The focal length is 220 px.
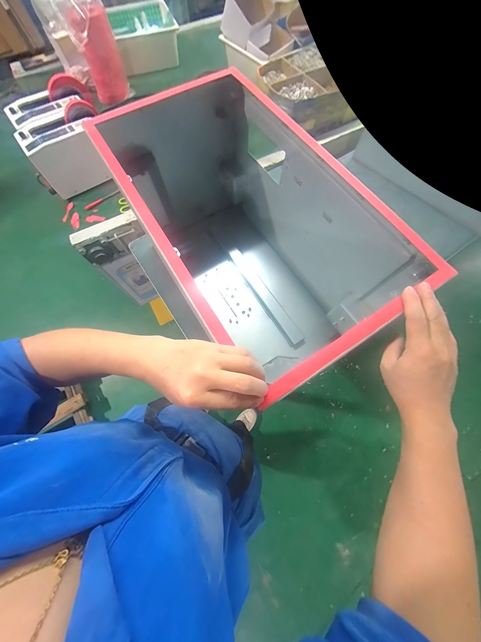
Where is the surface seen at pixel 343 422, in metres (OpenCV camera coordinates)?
(0.547, 0.539, 1.148)

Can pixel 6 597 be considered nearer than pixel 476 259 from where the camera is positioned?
Yes

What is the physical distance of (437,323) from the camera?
0.23m

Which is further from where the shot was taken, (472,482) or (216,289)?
(472,482)

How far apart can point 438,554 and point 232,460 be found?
26.8 centimetres

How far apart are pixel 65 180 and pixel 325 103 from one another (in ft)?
3.77

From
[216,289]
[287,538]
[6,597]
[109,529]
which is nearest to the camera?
[6,597]

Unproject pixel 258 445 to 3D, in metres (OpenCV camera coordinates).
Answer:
(0.092, 0.637, 1.107)

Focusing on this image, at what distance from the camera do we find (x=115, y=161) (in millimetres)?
317

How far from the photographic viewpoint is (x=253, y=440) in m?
1.11

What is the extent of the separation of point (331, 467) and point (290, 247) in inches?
42.87

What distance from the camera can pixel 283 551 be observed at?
94.5 cm

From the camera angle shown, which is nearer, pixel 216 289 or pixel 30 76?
pixel 216 289

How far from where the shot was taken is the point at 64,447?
183 millimetres

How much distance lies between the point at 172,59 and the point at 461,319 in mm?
2083

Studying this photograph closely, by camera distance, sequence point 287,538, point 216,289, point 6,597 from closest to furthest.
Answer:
point 6,597 → point 216,289 → point 287,538

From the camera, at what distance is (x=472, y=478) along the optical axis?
1.05m

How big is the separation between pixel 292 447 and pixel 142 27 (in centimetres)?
207.0

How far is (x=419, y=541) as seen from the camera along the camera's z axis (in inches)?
7.36

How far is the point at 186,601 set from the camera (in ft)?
0.46

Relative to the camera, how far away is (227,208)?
68.8cm

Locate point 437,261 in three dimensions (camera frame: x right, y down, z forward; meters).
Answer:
(0.252, -0.076, 0.277)

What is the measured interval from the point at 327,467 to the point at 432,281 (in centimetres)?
112.5
